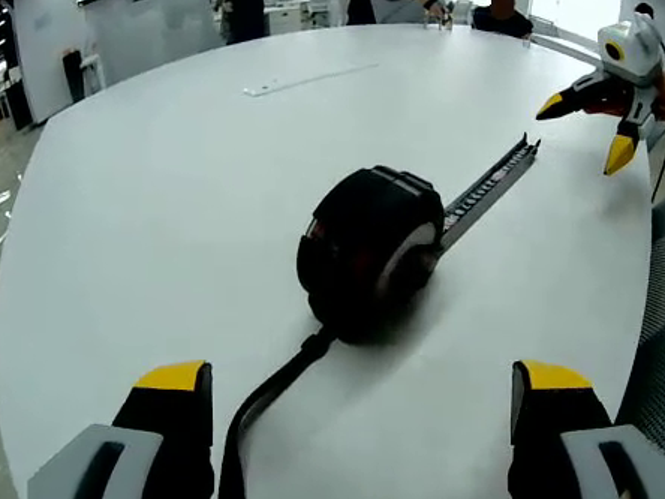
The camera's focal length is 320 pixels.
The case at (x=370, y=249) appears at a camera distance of 13 centimeters.
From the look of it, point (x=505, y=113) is 43 centimeters from the camera.
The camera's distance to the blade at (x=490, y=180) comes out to 27 centimeters.
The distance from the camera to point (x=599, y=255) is 21 centimeters.
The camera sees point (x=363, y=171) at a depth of 15 centimeters.
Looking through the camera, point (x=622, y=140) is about 21 centimeters away.
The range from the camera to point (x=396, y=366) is 17 centimeters.
